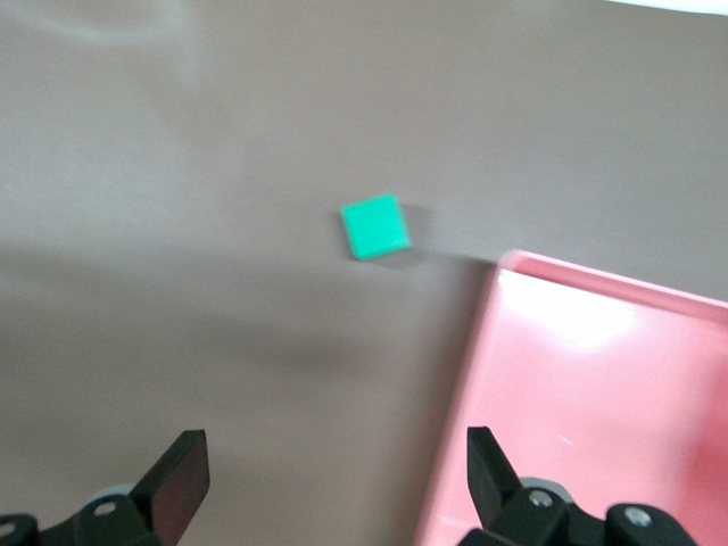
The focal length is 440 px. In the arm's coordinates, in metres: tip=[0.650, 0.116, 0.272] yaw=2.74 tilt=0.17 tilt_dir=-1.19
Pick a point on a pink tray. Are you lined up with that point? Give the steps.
Pink tray: pixel (595, 372)
Going straight down, the gripper lands at: (387, 336)
Error right in the image ≈ 0.199 m
Error up in the image ≈ -0.034 m
Image right, in the arm's axes = (cos(yaw), sin(yaw)) = (cos(2.74), sin(2.74)) = (-0.920, 0.391)
Image up, in the arm's axes = (-sin(yaw), cos(yaw)) = (-0.391, -0.920)
Move = error right * image right + error up * image up = 0.199 * (-0.920, 0.391) + (-0.034) * (-0.391, -0.920) = (-0.170, 0.109) m
Target = tip + move = (0.650, 0.116) + (-0.170, 0.109) = (0.480, 0.225) m
Length of the move = sqrt((-0.170)^2 + 0.109^2) = 0.202 m
Lined up (within 0.02 m)? 0.202 >= 0.02, so no
